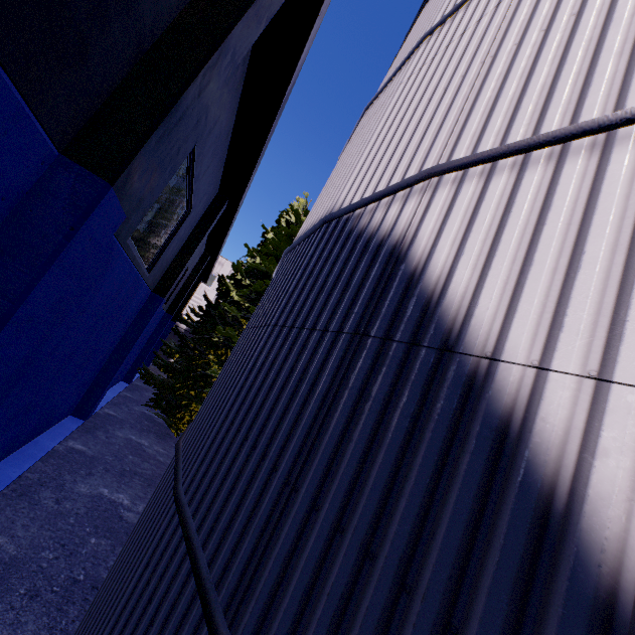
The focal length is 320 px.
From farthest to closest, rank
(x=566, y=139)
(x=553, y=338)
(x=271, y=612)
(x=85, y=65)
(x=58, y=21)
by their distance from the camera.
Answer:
(x=85, y=65) → (x=58, y=21) → (x=566, y=139) → (x=271, y=612) → (x=553, y=338)

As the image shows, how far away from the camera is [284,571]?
1.58m

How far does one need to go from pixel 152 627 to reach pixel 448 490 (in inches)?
90.0

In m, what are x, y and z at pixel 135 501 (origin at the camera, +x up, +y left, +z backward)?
(-4.58, 4.53, -8.06)

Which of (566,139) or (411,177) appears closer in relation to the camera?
(566,139)

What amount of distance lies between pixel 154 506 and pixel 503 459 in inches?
148

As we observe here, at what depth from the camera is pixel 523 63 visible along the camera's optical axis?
2303 millimetres

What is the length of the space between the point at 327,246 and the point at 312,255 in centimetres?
25

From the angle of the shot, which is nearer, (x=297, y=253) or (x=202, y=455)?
(x=202, y=455)

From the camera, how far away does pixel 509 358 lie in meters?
1.37

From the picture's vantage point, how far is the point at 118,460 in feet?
32.1

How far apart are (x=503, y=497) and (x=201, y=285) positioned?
41160 mm

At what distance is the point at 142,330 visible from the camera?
12202 mm

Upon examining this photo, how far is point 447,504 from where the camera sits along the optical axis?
1.26m

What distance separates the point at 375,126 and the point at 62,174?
3530mm

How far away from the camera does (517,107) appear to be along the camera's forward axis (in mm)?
2119

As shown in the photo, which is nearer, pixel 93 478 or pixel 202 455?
pixel 202 455

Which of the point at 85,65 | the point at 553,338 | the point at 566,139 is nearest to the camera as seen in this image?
the point at 553,338

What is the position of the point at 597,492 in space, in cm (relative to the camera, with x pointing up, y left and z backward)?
(-55, -87, -100)

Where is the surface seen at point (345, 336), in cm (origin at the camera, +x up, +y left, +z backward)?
(-13, -19, -216)

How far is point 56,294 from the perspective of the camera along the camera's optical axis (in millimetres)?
3588

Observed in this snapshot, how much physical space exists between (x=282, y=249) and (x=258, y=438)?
1570cm

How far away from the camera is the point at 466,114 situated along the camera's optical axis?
2.46m
